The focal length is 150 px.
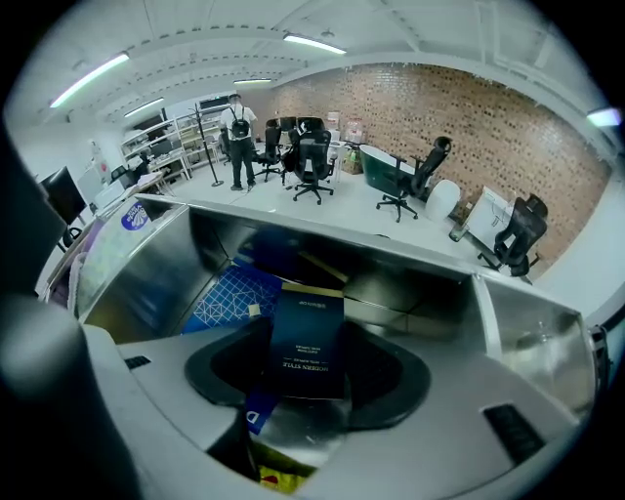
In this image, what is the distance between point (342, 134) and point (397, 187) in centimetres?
237.0

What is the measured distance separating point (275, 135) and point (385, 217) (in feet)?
7.62

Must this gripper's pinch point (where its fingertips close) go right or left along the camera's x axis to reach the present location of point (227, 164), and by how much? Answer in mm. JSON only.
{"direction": "left", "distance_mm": 2466}

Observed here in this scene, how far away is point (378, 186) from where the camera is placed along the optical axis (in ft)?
8.19

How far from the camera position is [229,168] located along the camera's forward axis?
358.3 centimetres

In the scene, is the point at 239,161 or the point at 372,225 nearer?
the point at 372,225

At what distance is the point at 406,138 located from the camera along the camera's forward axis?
6.716 feet

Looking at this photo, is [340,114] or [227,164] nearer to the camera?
[340,114]

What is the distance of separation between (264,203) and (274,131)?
134.0 cm

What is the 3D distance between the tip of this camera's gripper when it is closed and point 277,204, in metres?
2.30

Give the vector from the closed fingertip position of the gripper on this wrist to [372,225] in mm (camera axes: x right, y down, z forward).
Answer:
(891, -366, 1785)

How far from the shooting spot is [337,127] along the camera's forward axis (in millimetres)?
2956

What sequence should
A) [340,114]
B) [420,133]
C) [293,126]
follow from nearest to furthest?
[420,133] < [340,114] < [293,126]

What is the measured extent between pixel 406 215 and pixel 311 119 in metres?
1.90

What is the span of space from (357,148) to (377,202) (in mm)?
1416

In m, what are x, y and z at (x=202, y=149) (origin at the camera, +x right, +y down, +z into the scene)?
(-3.378, -3.184, 3.661)

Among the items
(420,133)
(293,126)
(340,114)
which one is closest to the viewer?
(420,133)

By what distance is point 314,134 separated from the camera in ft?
4.88

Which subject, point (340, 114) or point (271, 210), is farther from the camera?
point (340, 114)

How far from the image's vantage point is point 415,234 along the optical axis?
176.1 cm

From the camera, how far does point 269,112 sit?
4.60 metres

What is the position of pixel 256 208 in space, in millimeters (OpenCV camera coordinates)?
(-794, -622, 2204)

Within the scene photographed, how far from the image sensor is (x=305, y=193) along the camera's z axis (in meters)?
2.43

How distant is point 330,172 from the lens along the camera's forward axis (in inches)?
79.62

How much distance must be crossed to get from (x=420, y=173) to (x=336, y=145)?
1.31m

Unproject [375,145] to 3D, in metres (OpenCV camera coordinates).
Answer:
(1.447, -2.170, 2.606)
